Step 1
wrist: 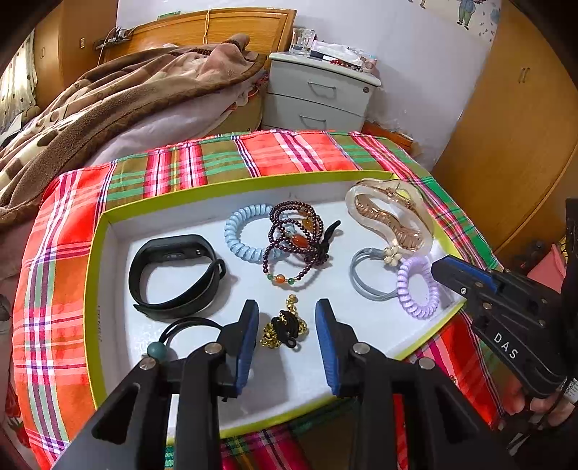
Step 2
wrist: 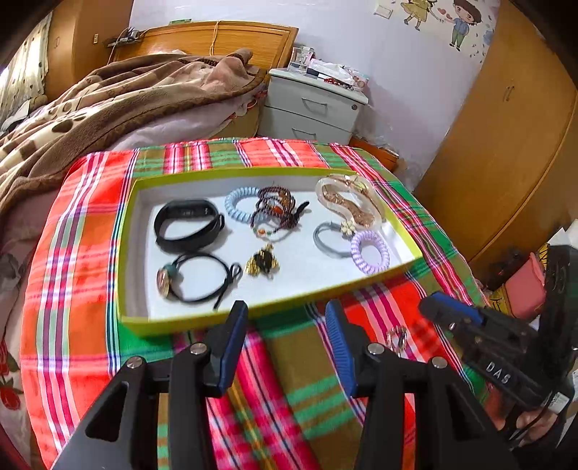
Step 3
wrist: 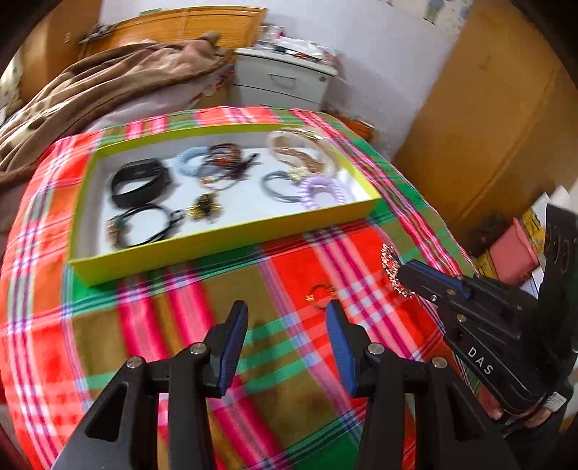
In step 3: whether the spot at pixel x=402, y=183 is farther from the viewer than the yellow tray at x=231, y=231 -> Yes
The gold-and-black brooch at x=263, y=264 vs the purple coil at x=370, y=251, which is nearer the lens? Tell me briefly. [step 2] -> Should be the gold-and-black brooch.
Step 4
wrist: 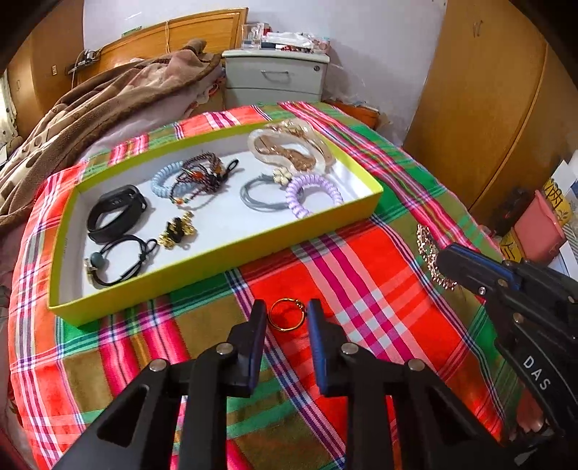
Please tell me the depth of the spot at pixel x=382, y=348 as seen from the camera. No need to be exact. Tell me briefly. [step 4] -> Estimated at 13 centimetres.
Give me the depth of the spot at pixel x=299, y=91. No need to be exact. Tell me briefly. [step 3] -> Somewhere near 71 centimetres.
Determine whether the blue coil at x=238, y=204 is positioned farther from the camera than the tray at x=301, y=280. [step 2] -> Yes
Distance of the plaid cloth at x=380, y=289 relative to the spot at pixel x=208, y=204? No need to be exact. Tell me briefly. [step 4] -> Roughly 15 centimetres in a straight line.
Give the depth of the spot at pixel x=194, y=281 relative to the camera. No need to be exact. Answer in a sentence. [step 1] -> Its depth is about 14 centimetres.
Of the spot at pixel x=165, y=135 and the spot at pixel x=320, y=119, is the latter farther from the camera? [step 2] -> Yes
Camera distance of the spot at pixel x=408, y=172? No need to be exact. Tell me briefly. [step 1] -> 28 centimetres from the camera.
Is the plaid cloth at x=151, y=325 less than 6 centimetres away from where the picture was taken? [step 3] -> No
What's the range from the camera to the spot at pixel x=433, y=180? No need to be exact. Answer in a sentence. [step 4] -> The camera is 25 centimetres from the spot at pixel x=433, y=180.
